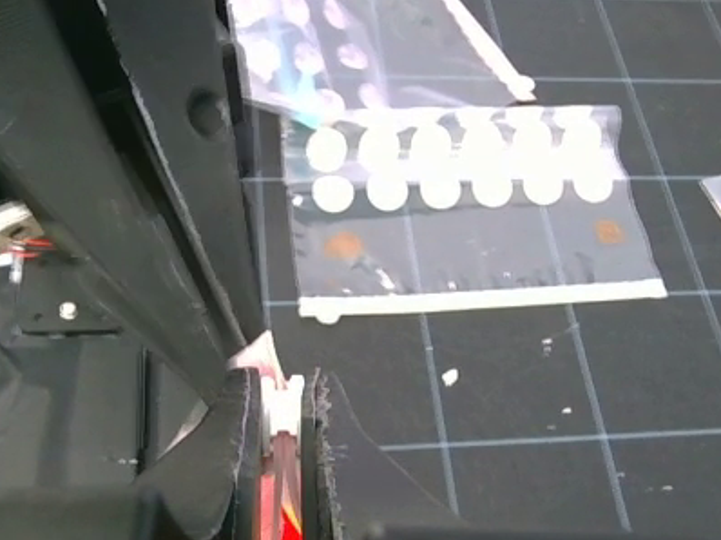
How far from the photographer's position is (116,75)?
13.2 centimetres

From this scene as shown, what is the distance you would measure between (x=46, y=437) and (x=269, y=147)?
263mm

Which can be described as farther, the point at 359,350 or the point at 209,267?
the point at 359,350

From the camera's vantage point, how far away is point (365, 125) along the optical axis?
0.549 metres

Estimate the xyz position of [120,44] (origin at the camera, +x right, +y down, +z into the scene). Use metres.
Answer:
(-0.042, -0.039, 0.121)

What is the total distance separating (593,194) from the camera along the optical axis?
56.7cm

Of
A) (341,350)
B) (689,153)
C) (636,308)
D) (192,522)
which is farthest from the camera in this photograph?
(689,153)

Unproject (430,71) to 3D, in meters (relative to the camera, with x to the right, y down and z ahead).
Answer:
(0.057, -0.164, 0.602)

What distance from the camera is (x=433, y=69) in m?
0.604

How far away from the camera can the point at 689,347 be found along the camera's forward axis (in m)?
0.517

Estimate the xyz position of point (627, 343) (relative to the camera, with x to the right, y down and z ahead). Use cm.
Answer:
(18.6, 5.2, 51.1)

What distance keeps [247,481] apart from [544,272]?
458 mm

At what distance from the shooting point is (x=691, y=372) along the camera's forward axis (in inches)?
19.98

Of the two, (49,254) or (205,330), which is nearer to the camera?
(205,330)

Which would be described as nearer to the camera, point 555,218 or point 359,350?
point 359,350

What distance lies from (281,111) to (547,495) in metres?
0.317

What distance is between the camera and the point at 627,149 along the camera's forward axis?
23.59 inches

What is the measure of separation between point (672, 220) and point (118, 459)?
443mm

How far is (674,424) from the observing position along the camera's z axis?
1.595 feet

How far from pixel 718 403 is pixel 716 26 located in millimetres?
375

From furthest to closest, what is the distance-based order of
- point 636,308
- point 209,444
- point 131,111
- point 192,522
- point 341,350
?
point 636,308
point 341,350
point 131,111
point 209,444
point 192,522

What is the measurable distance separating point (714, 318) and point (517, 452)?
19.0 centimetres

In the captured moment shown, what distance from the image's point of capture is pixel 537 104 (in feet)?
1.988
